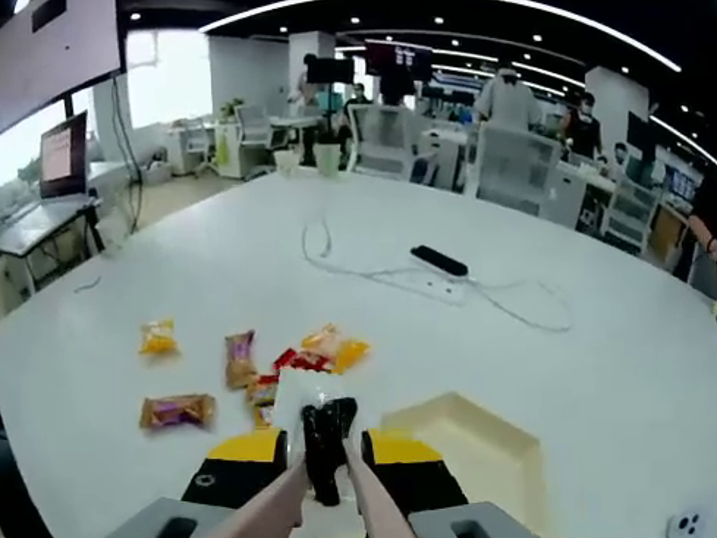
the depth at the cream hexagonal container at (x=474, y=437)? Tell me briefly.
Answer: It's 0.26m away.
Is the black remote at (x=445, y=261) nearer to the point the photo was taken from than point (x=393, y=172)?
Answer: Yes
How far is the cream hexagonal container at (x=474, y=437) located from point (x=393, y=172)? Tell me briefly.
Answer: roughly 1.97m
